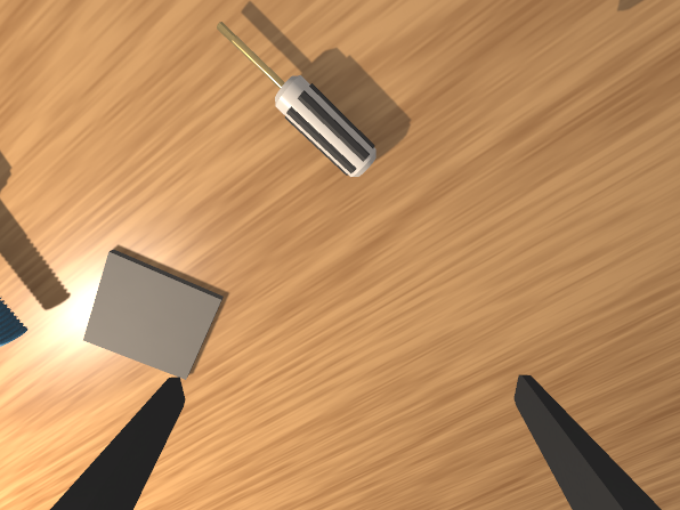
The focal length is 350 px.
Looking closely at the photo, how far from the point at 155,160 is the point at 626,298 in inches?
13.14

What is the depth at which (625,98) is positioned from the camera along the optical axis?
0.662 feet

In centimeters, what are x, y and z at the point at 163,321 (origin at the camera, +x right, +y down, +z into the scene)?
(-12.9, 4.8, 25.3)

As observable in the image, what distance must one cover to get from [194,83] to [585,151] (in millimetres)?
237

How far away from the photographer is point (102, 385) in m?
0.281

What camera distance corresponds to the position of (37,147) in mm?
210

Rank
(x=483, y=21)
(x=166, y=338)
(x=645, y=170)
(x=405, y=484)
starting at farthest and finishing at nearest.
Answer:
(x=405, y=484) > (x=166, y=338) > (x=645, y=170) > (x=483, y=21)

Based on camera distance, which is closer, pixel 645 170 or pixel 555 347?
pixel 645 170

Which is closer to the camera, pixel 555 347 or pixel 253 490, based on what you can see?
pixel 555 347

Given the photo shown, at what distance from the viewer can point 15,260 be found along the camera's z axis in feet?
0.785

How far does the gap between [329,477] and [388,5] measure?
0.366 metres

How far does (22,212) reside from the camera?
226 millimetres

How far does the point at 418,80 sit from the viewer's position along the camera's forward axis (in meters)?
0.197

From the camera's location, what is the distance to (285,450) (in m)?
0.310

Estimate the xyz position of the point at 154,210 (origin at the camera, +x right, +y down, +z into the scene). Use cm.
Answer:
(-12.2, -2.9, 22.6)

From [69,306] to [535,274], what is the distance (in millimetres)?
336

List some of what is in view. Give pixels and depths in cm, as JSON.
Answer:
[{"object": "tile", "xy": [150, 315], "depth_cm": 25.1}, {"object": "screwdriver", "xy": [315, 116], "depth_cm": 18.4}]

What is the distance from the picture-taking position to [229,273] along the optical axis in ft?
0.799
